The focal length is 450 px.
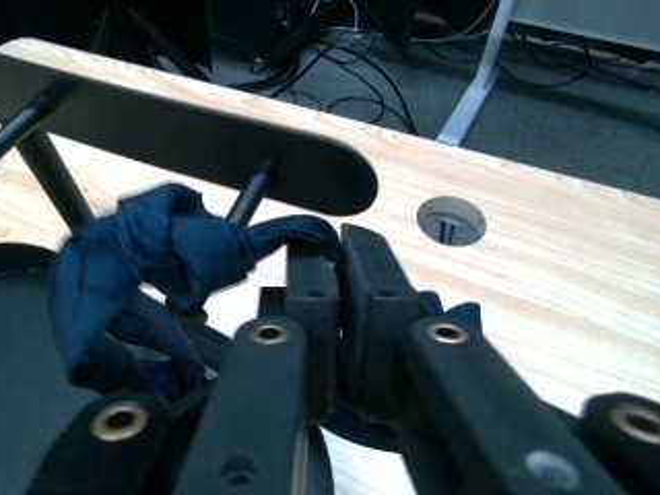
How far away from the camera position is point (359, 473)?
0.23 metres

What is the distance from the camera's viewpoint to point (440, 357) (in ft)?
0.22

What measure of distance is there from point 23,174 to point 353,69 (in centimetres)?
148.6

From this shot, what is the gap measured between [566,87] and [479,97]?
34.8cm

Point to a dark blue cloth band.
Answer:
(157,256)

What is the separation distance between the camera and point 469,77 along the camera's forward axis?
1.63 meters

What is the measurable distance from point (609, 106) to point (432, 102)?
1.878ft

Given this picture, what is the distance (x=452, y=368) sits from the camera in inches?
2.52

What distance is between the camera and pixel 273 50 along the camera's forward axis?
5.219 ft

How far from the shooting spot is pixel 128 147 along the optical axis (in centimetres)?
11.7

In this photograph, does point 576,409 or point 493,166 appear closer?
point 576,409

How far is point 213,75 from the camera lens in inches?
64.18

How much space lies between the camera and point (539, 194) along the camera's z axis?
14.01 inches

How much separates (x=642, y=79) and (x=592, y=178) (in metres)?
0.61

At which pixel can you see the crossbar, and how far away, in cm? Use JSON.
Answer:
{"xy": [168, 118], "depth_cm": 10.4}

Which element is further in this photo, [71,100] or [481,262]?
[481,262]

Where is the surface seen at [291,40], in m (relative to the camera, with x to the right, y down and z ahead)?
(-0.139, -0.746, 1.601)

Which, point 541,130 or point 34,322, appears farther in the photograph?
point 541,130

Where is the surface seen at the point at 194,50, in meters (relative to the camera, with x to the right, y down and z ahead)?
(-0.458, -0.668, 1.482)
